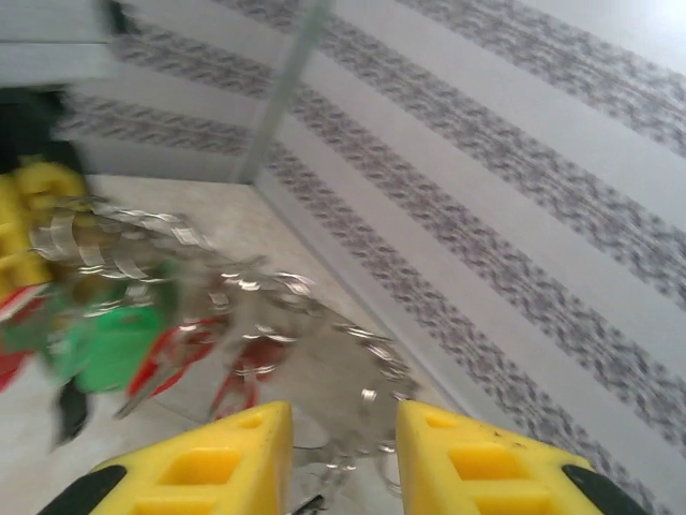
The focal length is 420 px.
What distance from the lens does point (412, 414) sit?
0.082 meters

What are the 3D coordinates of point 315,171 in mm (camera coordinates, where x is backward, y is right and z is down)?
(-846, -55, -182)

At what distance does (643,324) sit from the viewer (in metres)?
0.519

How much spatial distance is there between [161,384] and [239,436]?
9.0cm

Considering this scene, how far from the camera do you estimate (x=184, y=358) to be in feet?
0.471

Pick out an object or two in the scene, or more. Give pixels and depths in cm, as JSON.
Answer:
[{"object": "striped wall", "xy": [482, 215], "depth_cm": 64.0}, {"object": "table", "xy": [214, 204], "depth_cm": 78.4}, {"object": "green tag", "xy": [113, 343], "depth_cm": 14.1}]

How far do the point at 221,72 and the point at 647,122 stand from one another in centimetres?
67.3

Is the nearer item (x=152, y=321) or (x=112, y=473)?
(x=112, y=473)

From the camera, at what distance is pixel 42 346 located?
0.486ft

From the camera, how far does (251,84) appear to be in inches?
32.49

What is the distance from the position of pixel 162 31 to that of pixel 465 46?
476mm

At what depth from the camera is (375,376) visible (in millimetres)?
143

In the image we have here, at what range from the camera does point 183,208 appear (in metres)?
0.723

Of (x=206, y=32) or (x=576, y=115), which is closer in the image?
(x=576, y=115)

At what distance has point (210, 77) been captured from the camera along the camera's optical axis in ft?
2.510

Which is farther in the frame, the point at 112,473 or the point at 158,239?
the point at 158,239

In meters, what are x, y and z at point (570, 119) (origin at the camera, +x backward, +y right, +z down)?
(-0.557, 0.303, -0.190)

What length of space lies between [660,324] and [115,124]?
85.9 cm
